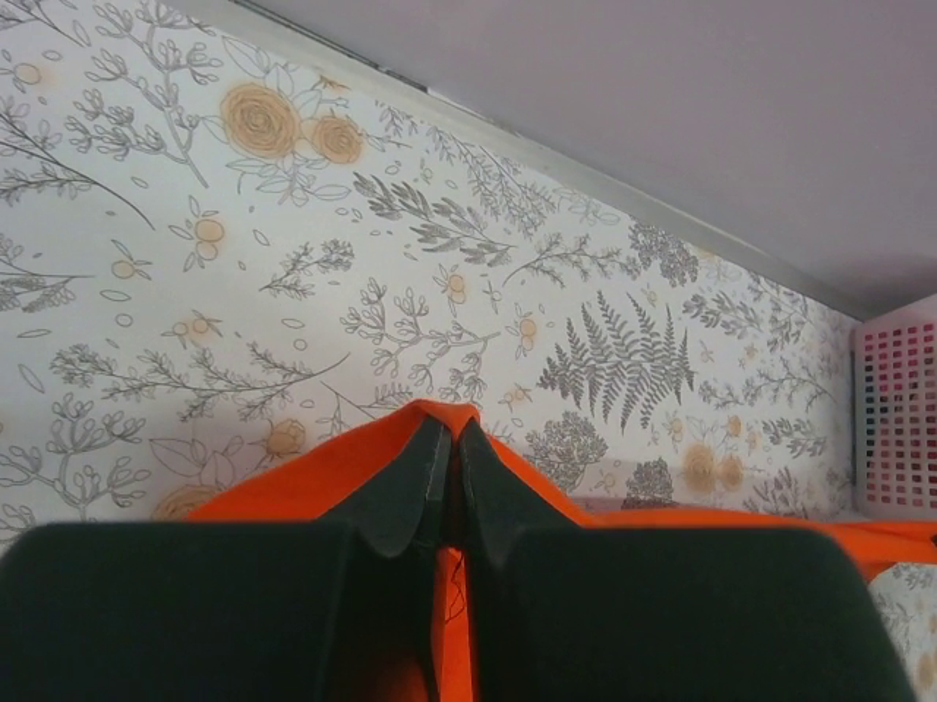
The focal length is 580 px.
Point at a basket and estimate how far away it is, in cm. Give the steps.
Location: (896, 366)
Edges: (895, 312), (895, 518)
Apparent size = 518 - 312 = 206 px
Real size ≈ 19.2 cm
Distance from the camera = focal length · real size / apparent size = 580 · 19.2 / 206 = 54.1 cm
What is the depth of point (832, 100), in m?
0.33
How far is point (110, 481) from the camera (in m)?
0.24
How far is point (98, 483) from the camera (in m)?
0.24
